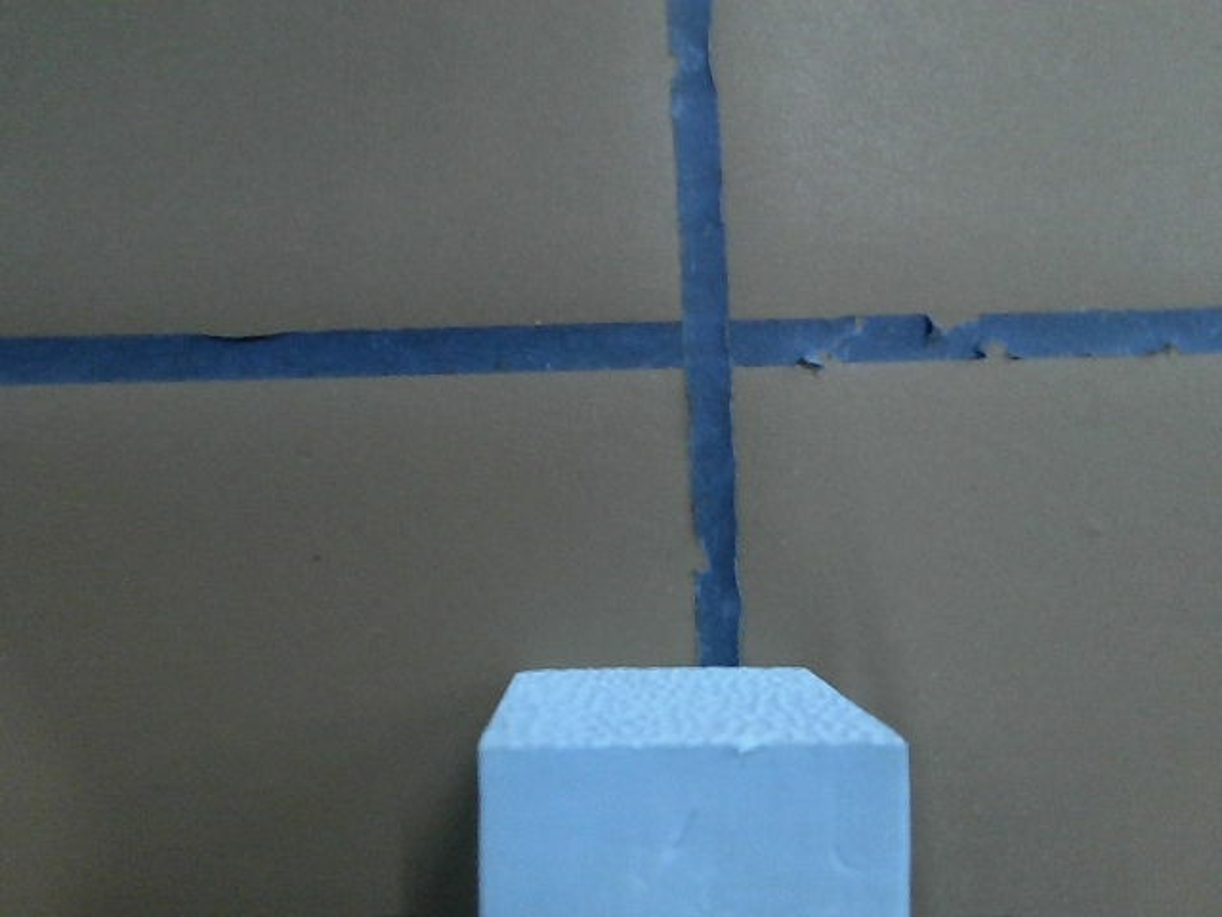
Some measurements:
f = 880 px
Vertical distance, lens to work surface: 18.2 cm.
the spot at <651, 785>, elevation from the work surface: 5.8 cm.
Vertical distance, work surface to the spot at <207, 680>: 0.0 cm.
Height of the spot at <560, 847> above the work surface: 5.8 cm.
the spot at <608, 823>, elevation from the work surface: 5.8 cm.
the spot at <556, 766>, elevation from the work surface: 5.8 cm.
